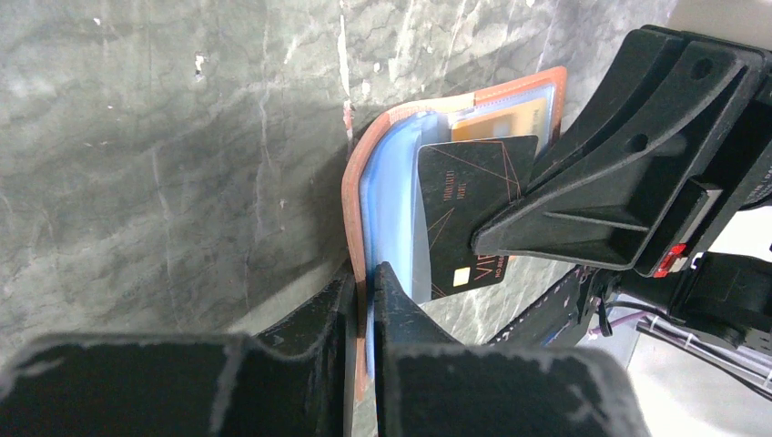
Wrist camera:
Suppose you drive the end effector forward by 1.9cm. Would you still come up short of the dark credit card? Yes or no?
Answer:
Yes
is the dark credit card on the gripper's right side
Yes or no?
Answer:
Yes
